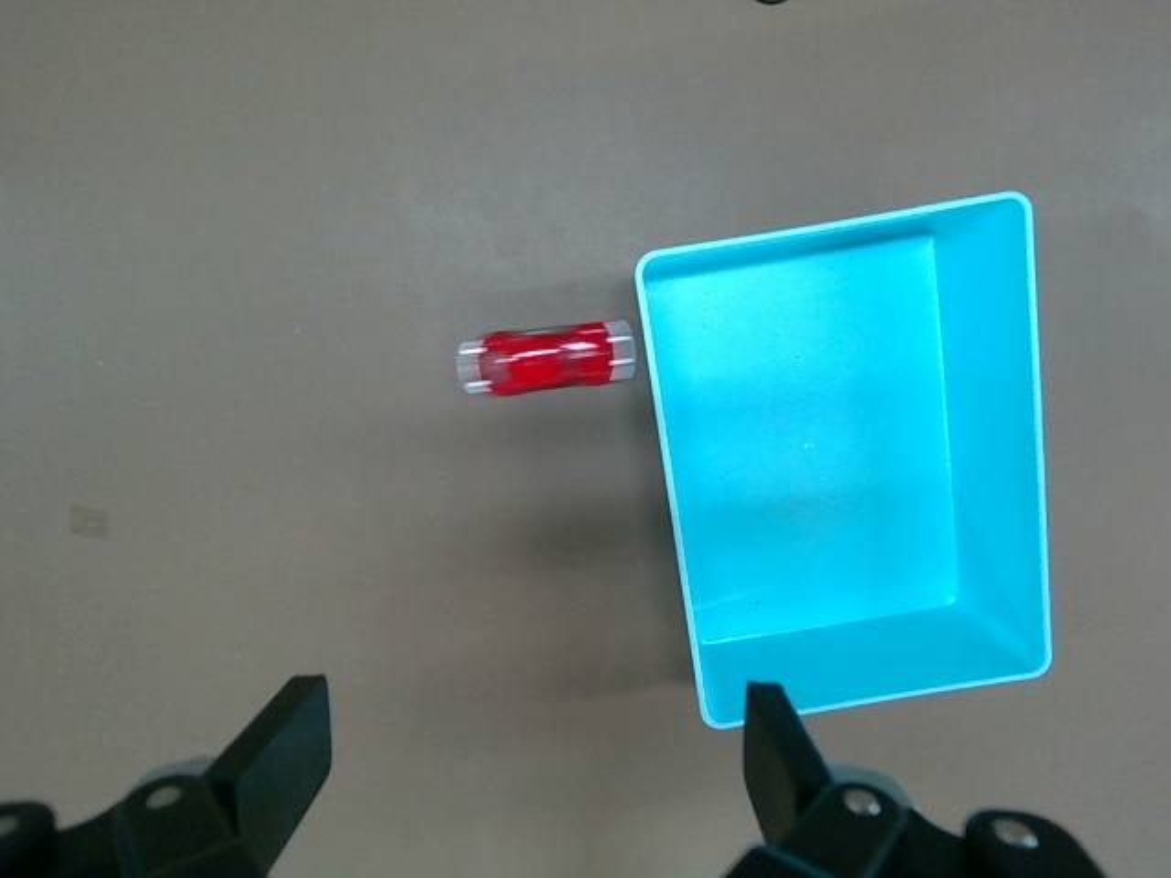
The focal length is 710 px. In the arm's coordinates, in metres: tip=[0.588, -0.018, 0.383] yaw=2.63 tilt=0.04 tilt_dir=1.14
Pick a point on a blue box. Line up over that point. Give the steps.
Blue box: pixel (848, 370)
Going straight down, the gripper lands at: (569, 443)
Offset right in the picture ≈ 0.212 m
Offset up in the picture ≈ 0.055 m
Picture right, in the arm's axes = (cos(yaw), sin(yaw)) = (cos(2.63), sin(2.63)) = (-0.872, 0.490)
Picture up, in the arm's axes = (-sin(yaw), cos(yaw)) = (-0.490, -0.872)
Move = offset right · picture right + offset up · picture up = 0.212 · (-0.872, 0.490) + 0.055 · (-0.490, -0.872) = (-0.212, 0.056) m
New position = tip + move = (0.588, -0.018) + (-0.212, 0.056) = (0.376, 0.038) m
Length of the move = √((-0.212)² + 0.056²) = 0.219 m
Already lined up (within 0.02 m)? 0.219 ≥ 0.02, so no
